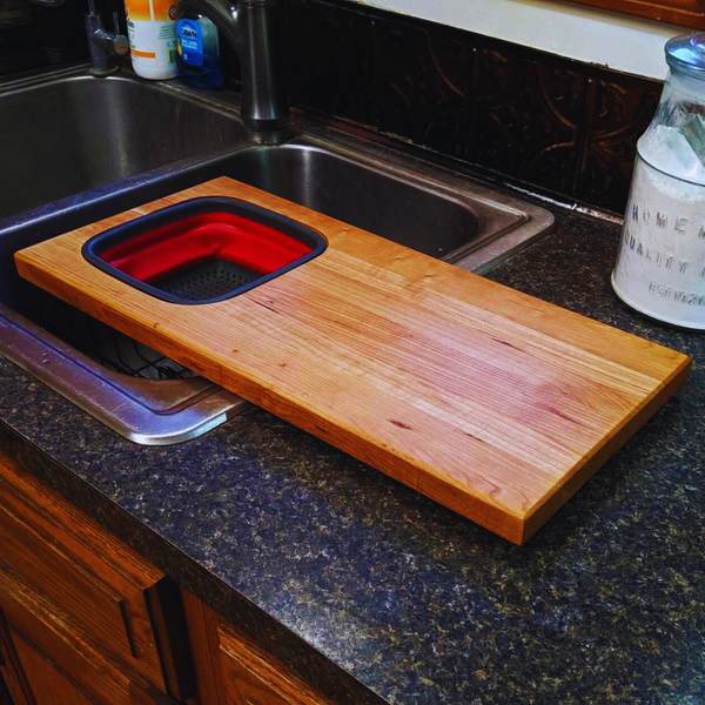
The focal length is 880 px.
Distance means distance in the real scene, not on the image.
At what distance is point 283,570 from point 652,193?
0.45m

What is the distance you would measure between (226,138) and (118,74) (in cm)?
27

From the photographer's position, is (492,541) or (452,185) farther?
(452,185)

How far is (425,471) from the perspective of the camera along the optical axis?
61 centimetres

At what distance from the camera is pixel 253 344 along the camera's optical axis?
2.42 ft

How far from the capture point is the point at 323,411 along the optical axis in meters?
0.66

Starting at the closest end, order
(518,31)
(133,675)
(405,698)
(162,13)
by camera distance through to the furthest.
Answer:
(405,698), (133,675), (518,31), (162,13)

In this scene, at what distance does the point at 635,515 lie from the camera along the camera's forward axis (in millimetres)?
644

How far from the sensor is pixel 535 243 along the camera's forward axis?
991 mm

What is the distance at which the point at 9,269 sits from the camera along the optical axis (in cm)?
101

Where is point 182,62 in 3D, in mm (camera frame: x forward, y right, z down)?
(1374, -264, -451)

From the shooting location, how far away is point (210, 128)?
4.34ft

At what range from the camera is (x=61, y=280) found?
0.83 meters

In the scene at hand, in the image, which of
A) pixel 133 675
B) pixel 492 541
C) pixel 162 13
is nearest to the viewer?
pixel 492 541

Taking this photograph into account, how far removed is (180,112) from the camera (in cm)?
135

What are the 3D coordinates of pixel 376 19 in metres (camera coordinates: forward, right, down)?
(1.15, 0.03, -0.43)

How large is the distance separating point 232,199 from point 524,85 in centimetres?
37

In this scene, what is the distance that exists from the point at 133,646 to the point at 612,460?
0.44 meters

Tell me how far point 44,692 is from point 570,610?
779 millimetres

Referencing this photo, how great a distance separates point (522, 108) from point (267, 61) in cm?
34

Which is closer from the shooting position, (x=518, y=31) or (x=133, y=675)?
(x=133, y=675)

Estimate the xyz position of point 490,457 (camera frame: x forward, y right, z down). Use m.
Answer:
(0.62, 0.10, 0.07)

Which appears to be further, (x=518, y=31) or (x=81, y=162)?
(x=81, y=162)
